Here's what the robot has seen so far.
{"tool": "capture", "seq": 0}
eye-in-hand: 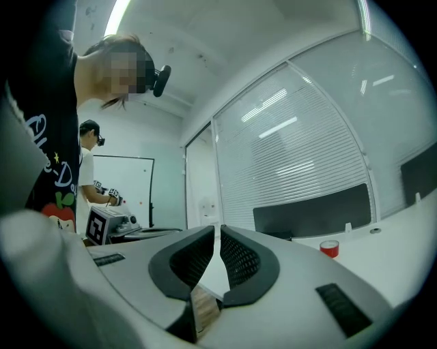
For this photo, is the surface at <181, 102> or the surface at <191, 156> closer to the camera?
surface at <191, 156>
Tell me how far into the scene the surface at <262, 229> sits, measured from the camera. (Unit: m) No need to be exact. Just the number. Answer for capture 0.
0.7
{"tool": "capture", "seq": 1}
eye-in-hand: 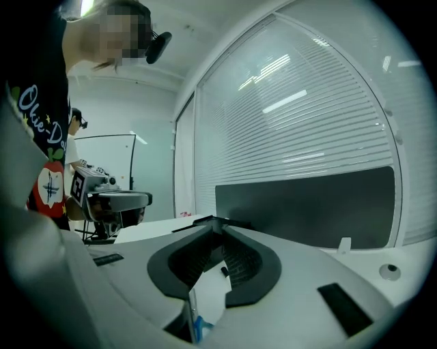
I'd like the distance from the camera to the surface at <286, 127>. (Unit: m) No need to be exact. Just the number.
0.3
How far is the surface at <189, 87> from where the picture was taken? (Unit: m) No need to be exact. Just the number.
1.3
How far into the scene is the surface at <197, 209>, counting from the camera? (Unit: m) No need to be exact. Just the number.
0.9
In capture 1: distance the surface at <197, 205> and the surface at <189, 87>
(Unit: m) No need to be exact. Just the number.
1.7
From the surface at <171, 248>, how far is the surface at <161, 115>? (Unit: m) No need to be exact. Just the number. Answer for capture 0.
2.7
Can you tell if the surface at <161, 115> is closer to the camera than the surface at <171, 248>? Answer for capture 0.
no
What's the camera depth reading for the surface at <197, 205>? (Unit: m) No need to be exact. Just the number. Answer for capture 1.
0.9
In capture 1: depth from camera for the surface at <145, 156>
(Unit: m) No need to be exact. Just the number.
1.4
